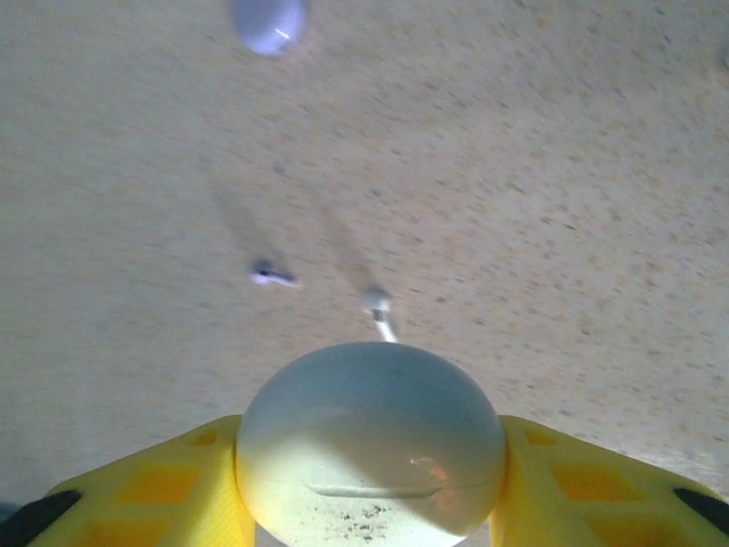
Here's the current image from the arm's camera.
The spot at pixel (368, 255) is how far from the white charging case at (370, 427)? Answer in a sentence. The white charging case at (370, 427) and the spot at pixel (368, 255) are 21 cm apart.
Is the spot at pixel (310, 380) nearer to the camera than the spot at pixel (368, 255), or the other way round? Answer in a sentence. When the spot at pixel (368, 255) and the spot at pixel (310, 380) are compared by distance to the camera, the closer is the spot at pixel (310, 380).
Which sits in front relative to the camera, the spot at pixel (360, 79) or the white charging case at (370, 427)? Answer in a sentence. Comparing the spot at pixel (360, 79) with the white charging case at (370, 427), the nearer to the camera is the white charging case at (370, 427).
